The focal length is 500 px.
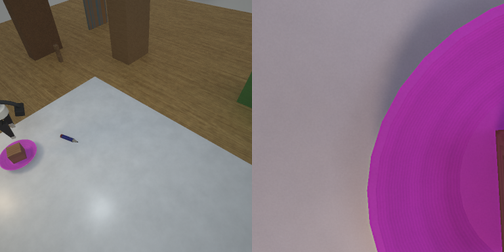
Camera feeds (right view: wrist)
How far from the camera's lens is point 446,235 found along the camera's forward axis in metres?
0.192

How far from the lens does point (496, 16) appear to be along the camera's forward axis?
15.0 centimetres

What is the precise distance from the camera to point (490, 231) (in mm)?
194

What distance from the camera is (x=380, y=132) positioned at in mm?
167

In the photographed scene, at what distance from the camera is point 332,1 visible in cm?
17.8
